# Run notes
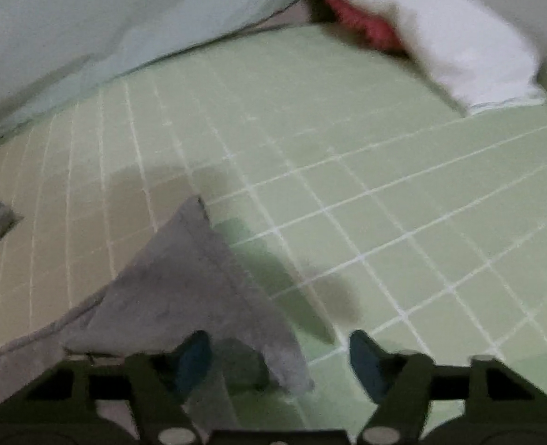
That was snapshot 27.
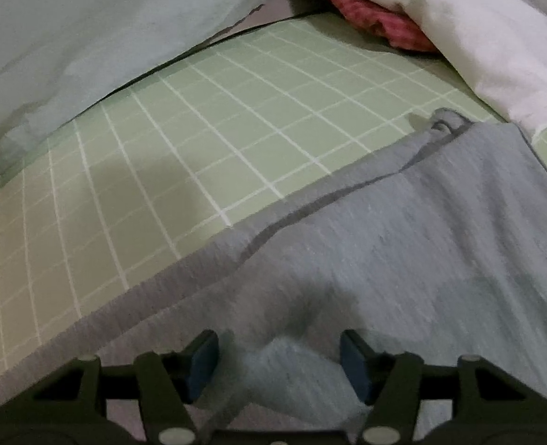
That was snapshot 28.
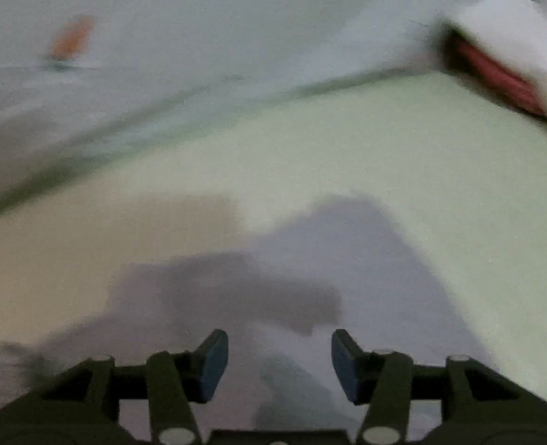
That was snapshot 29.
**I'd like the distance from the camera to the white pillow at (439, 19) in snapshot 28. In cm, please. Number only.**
26.5

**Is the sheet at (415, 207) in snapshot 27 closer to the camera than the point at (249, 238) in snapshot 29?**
Yes

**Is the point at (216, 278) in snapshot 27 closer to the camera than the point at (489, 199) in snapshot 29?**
Yes

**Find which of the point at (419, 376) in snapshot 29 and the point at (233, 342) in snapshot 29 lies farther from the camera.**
point at (233, 342) in snapshot 29

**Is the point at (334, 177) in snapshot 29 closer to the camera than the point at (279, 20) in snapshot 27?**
Yes

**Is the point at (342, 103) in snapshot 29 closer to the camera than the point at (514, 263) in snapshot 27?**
No

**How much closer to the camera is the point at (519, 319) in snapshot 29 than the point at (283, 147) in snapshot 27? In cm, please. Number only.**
9.1

